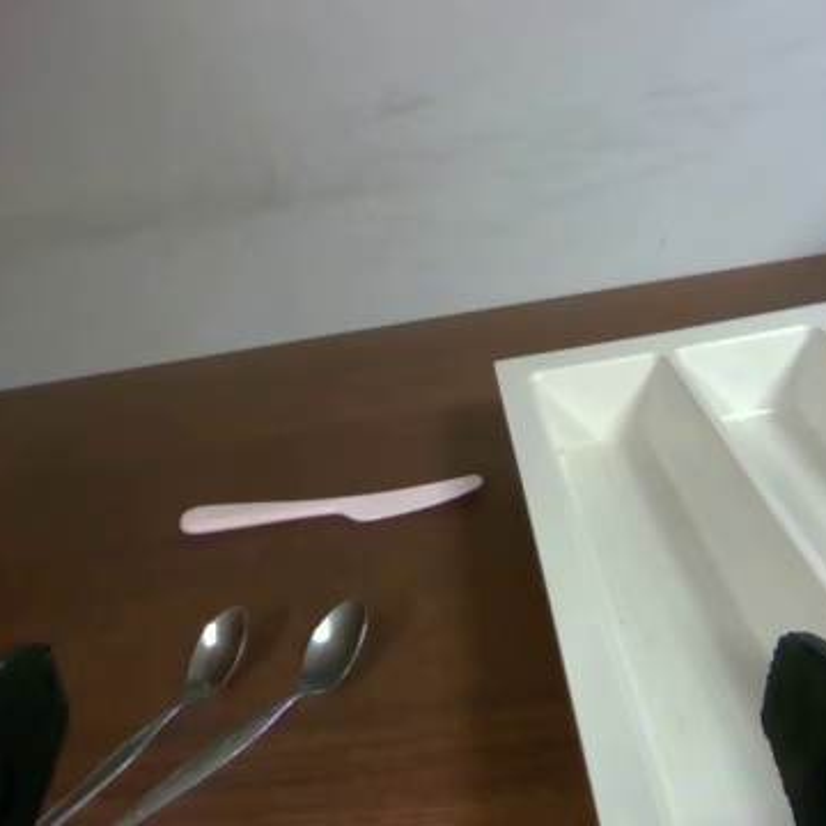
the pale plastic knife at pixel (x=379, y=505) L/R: Left
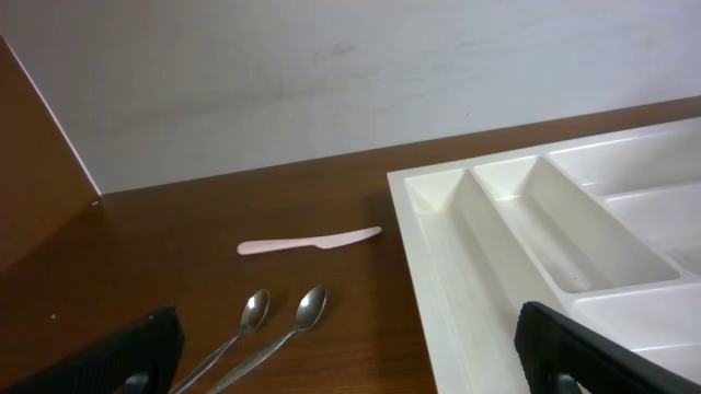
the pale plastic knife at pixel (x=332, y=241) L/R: Left
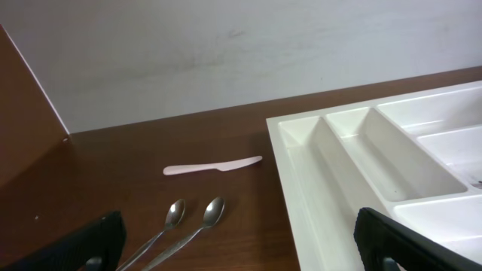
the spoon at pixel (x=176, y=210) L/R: Left
